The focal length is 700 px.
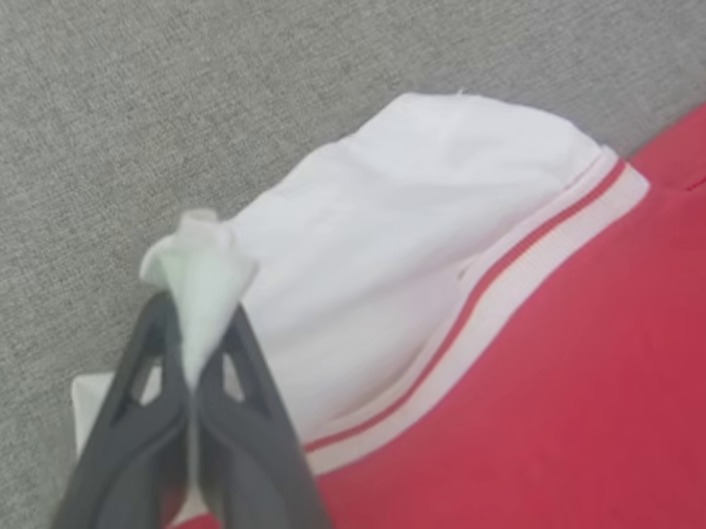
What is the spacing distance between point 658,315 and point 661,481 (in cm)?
4.6

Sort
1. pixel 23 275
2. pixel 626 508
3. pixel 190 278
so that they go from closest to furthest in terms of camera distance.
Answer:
pixel 190 278 → pixel 23 275 → pixel 626 508

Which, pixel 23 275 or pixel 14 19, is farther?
pixel 14 19

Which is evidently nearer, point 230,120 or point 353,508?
point 353,508

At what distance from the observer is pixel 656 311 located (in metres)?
0.22

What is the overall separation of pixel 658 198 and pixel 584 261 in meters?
0.03

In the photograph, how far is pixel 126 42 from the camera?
0.20 metres

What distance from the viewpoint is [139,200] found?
18.9 centimetres

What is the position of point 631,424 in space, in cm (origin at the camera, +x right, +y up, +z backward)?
(7.4, -4.3, -20.4)

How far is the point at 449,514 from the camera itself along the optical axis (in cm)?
18.4

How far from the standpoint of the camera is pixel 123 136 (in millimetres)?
194

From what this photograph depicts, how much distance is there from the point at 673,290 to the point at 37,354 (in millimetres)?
179

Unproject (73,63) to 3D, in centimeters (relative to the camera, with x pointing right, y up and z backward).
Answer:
(-8.3, 6.1, -19.9)

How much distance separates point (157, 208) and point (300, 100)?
0.181 ft

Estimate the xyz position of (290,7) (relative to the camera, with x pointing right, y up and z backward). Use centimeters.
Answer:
(-2.0, 8.1, -22.1)

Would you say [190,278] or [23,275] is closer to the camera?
[190,278]

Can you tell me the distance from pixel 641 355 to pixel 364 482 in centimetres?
8.7

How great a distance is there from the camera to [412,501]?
183 mm

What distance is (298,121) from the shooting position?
20.8 cm

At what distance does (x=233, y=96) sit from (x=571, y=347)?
11.9 centimetres

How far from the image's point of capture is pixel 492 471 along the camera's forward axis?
0.624ft

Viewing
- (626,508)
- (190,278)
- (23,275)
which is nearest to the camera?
(190,278)

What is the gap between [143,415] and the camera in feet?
0.25
